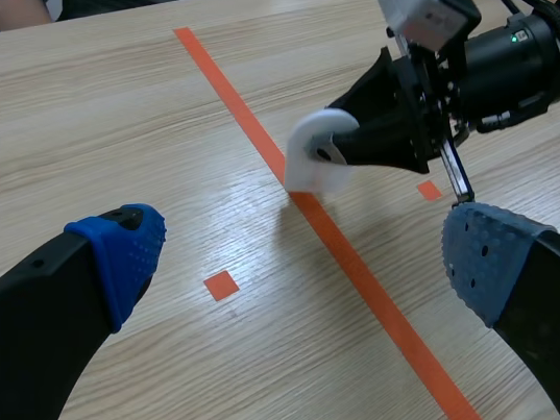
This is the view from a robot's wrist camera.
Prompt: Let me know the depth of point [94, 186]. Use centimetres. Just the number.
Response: 34.7

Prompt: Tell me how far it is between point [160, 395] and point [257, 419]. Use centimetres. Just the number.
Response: 6.4

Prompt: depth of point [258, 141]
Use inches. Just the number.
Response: 15.8

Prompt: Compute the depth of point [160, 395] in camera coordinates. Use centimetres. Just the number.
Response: 26.0

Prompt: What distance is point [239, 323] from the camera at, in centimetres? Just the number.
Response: 29.3

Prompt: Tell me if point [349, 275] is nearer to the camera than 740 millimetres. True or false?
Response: true

